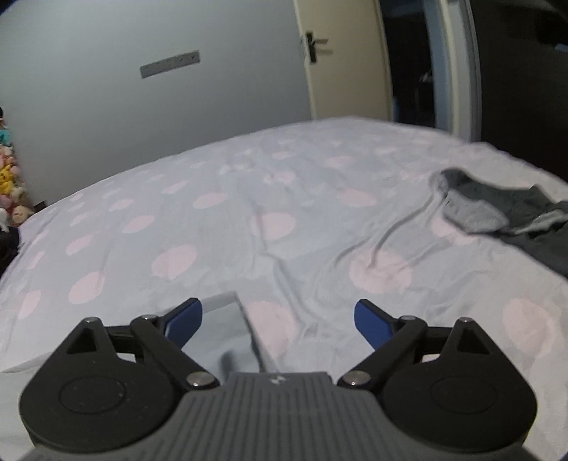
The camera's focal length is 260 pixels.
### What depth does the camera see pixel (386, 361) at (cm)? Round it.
6 cm.

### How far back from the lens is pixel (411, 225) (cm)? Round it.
33 cm.

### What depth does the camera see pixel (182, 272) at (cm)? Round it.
31 cm.

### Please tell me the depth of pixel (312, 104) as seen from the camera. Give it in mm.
1771 mm.

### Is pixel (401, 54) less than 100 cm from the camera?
No.

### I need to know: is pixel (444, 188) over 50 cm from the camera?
No.

